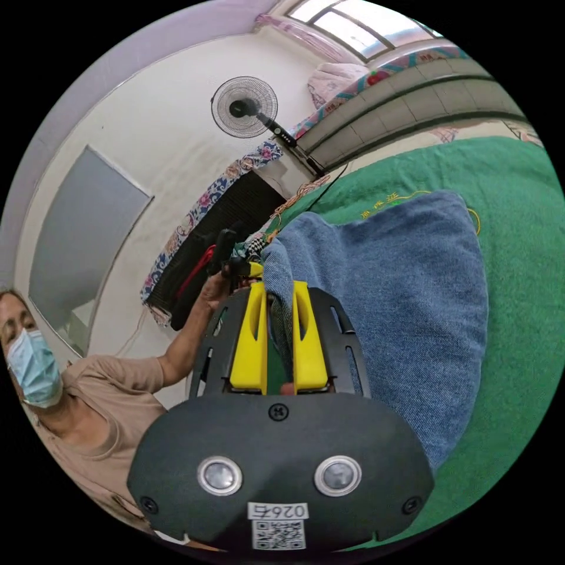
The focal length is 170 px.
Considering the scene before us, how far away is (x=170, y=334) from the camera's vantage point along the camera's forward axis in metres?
1.442

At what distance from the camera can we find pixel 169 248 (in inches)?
45.29

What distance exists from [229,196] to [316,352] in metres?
1.465

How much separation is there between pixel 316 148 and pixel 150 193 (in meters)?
1.502

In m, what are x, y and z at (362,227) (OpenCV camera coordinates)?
(0.146, -0.111, 0.272)

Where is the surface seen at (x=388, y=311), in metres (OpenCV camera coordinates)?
(0.127, 0.027, 0.176)

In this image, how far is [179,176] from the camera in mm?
1076

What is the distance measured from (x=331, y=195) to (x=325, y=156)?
1053 mm

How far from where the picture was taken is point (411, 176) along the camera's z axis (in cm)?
27.0

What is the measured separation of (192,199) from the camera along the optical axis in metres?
1.179

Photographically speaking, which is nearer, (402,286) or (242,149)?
(402,286)

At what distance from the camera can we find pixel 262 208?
1358 millimetres

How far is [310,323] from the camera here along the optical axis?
86 millimetres

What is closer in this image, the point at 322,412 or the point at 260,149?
the point at 322,412

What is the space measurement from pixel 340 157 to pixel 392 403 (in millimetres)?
1618

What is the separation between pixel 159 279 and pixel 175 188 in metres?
0.791

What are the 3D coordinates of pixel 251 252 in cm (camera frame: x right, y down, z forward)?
(-15.8, -17.7, 80.4)

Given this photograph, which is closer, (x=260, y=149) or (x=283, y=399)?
(x=283, y=399)

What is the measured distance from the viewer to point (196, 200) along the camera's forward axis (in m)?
1.196

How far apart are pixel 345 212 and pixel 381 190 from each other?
12.3 centimetres

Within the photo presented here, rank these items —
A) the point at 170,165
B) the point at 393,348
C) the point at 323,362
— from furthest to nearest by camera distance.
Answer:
the point at 170,165, the point at 393,348, the point at 323,362

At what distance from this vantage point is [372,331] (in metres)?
0.179

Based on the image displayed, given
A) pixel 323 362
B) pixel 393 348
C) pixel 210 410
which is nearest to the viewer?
pixel 210 410
